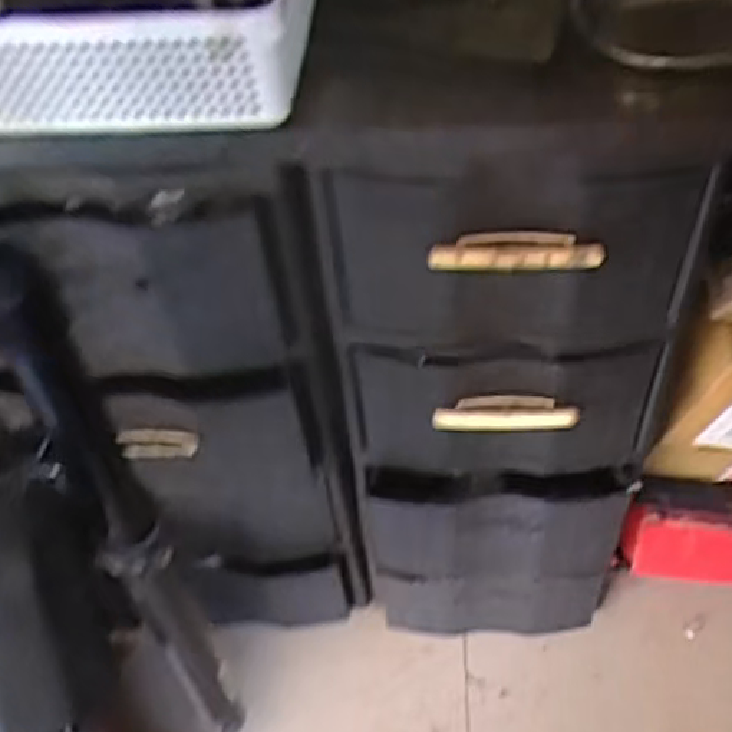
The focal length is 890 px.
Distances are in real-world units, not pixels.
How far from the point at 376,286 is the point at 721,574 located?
0.74 metres

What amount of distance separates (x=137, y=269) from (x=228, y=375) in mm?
142

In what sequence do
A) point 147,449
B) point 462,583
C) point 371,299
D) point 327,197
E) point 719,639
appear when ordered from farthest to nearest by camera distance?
1. point 719,639
2. point 462,583
3. point 147,449
4. point 371,299
5. point 327,197

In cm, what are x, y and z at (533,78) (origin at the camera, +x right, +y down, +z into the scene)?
(13.2, -22.7, 69.8)

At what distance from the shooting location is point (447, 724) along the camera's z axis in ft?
3.94

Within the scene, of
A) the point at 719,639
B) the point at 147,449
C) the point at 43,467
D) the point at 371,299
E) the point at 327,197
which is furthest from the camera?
the point at 719,639

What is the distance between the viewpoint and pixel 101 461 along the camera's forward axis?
0.57 m

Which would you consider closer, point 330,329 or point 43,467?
point 43,467

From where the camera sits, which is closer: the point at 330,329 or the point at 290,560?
the point at 330,329

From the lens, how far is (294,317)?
81.1 centimetres

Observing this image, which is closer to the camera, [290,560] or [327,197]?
[327,197]

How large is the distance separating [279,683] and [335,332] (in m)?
0.65

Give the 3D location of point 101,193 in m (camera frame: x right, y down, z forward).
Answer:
(-0.198, -0.130, 0.696)

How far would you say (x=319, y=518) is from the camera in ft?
3.51

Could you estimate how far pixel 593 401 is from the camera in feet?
2.85

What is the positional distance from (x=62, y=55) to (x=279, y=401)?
0.37 m

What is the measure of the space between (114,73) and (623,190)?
0.37 m

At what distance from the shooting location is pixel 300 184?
0.70 meters

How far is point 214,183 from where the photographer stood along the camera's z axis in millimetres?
690

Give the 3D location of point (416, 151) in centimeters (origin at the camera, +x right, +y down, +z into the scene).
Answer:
(3.8, -15.7, 65.5)

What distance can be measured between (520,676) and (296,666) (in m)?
0.32

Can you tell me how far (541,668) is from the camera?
4.028 feet

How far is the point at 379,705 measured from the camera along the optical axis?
1.23m
